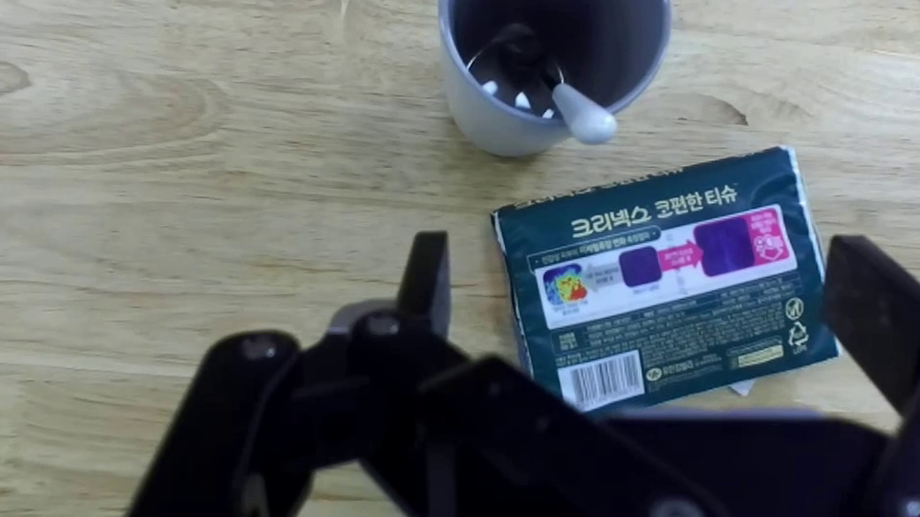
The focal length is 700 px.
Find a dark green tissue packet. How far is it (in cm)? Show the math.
Pixel: (658, 289)
Edge pixels: (643, 178), (689, 393)
Size in pixels = √((689 − 643)² + (393 − 178)²) = 220 px
Actual size ≈ 10.8 cm
Distance from the camera = focal length × actual size ÷ size in pixels = 700 × 10.8 ÷ 220 = 34.4 cm
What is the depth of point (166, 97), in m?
0.350
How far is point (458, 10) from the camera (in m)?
0.275
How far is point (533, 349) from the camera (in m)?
0.333
